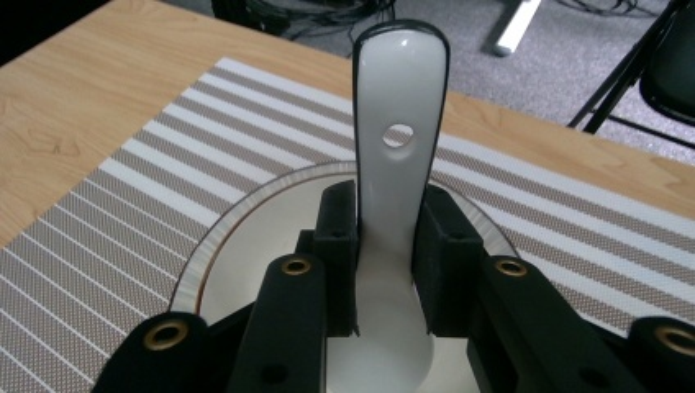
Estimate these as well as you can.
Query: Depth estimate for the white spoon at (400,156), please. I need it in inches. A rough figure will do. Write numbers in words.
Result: three inches
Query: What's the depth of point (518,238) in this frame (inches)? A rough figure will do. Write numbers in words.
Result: nine inches
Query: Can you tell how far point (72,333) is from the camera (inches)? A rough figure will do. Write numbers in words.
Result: eight inches
